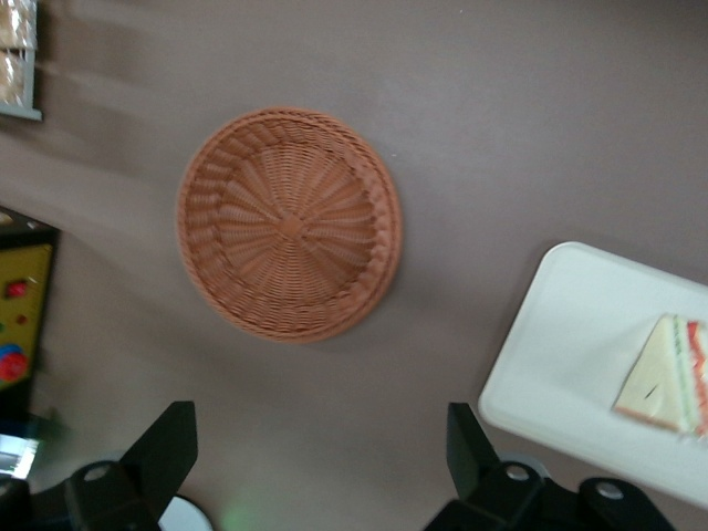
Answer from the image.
How far off is the tray located at column 564, row 354 from whoever took this picture? Answer in inches. Round it. Number only. -> 22
Let me know the depth of pixel column 667, row 101. Answer in inches. Round it. Number only. -> 19
Does the basket located at column 287, row 220 appear closer to the camera than pixel column 79, row 404 in this picture? -> Yes.
Could you estimate how far the sandwich located at column 666, row 374 is from the camera? Answer in inches. Round it. Number only. -> 21
Let me check the distance from pixel column 100, row 227 to the tray located at column 564, row 354. Answer in inches. Round it. Number only. -> 27
Can you tell how far pixel column 361, row 354 is from the camera? Answer in inches. Round it. Number only. -> 24
how far is the sandwich located at column 666, row 374 from pixel column 667, row 101 in real life
Answer in inches. Round it. Number only. -> 13
